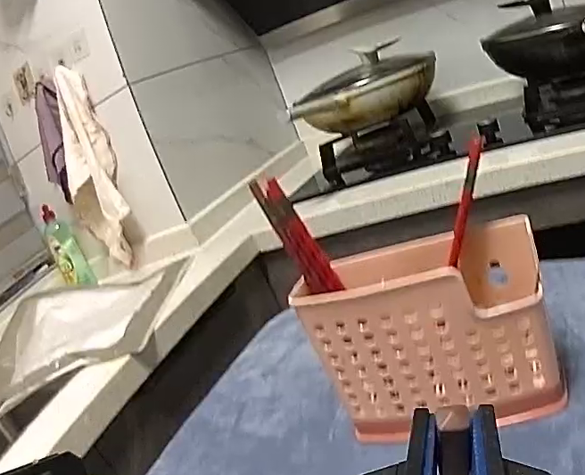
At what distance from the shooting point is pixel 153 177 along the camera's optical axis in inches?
43.54

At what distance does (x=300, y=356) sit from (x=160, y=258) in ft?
1.969

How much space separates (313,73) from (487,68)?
47.3 cm

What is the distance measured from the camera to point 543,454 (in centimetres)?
35.0

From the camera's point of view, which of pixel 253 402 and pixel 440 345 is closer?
pixel 440 345

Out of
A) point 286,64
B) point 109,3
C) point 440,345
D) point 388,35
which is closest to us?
point 440,345

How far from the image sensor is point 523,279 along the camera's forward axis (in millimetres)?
404

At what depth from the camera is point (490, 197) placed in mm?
839

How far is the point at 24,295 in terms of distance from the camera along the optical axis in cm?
121.6

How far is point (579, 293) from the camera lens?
51.2 cm

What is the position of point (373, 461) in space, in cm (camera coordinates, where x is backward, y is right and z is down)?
(-42.9, 6.1, 18.5)

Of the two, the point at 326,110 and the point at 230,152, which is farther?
the point at 230,152

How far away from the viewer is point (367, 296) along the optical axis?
0.390m

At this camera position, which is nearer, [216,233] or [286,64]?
[216,233]

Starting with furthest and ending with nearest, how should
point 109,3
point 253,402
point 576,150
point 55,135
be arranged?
1. point 55,135
2. point 109,3
3. point 576,150
4. point 253,402

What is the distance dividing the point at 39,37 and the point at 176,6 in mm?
325

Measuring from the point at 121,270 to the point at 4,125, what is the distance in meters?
0.497

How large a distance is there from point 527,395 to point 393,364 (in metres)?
0.108

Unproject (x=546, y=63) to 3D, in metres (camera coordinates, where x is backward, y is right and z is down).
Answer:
(-0.901, 0.443, -0.330)

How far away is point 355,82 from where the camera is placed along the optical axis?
107.7 centimetres

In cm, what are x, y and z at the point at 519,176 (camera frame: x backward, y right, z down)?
(-79.8, 34.4, -10.0)

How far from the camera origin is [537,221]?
2.715 ft

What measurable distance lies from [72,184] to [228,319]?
0.463 m
